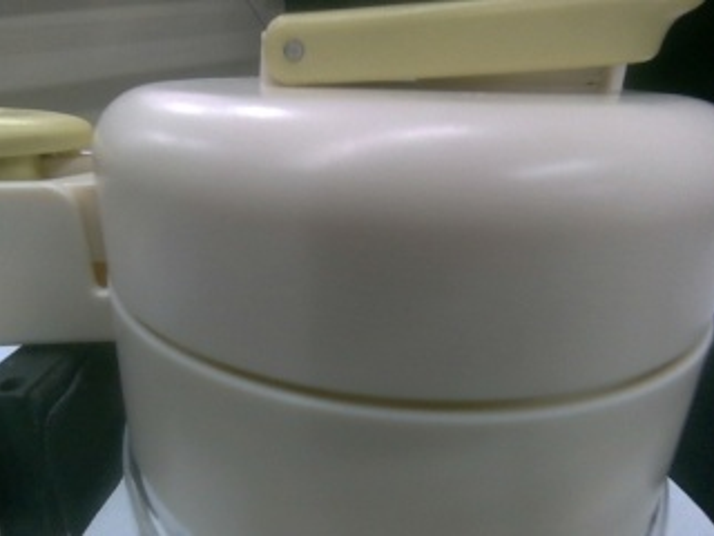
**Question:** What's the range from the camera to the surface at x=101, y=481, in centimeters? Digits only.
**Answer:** 6.9

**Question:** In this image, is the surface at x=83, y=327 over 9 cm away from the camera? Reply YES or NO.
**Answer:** NO

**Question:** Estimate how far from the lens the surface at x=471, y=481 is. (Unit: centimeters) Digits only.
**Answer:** 5.1

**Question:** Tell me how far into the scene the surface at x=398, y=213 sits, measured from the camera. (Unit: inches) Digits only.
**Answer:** 1.6

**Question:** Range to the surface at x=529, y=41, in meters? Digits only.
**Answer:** 0.050

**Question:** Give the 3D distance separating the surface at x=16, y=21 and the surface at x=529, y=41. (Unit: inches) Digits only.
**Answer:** 53.5

